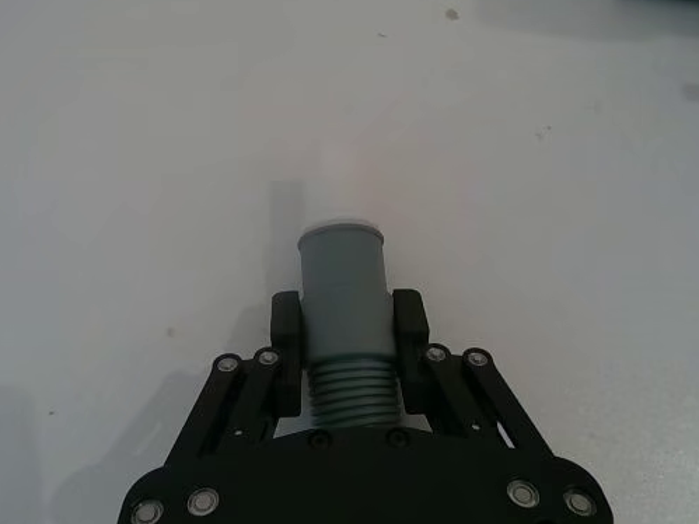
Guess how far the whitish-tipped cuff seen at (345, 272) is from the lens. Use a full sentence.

Seen from the camera, the whitish-tipped cuff seen at (345, 272) lies at a depth of 156 millimetres.

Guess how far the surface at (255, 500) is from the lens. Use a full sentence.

Seen from the camera, the surface at (255, 500) lies at a depth of 92 millimetres.

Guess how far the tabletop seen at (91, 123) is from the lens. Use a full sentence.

Seen from the camera, the tabletop seen at (91, 123) lies at a depth of 207 millimetres.

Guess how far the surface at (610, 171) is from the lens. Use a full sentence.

Seen from the camera, the surface at (610, 171) lies at a depth of 203 millimetres.

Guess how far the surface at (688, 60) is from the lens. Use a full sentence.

Seen from the camera, the surface at (688, 60) lies at a depth of 233 millimetres.

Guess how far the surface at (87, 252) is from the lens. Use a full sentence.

Seen from the camera, the surface at (87, 252) lies at a depth of 182 millimetres.

